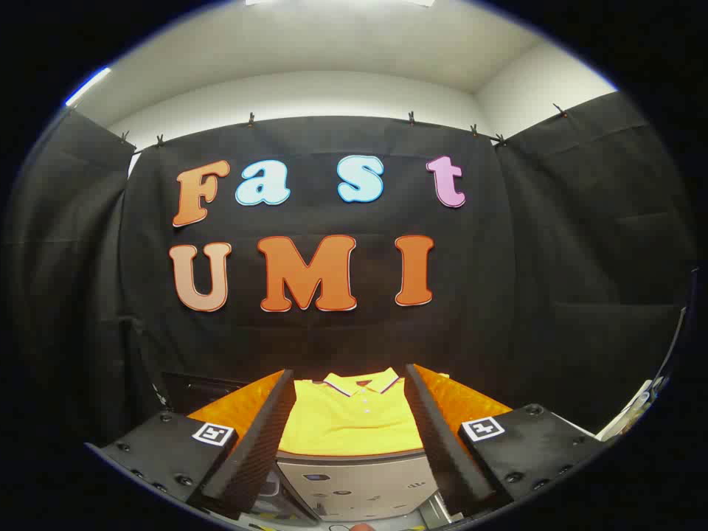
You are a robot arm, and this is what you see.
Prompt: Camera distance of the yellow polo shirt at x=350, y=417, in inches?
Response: 15.1 in

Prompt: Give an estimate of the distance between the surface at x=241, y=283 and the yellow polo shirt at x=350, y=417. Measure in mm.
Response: 714 mm

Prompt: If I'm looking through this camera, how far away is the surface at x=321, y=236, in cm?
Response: 91.8 cm

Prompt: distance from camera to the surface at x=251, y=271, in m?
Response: 0.879 m

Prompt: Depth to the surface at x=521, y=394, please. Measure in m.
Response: 0.883 m

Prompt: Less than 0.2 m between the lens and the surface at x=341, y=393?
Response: No

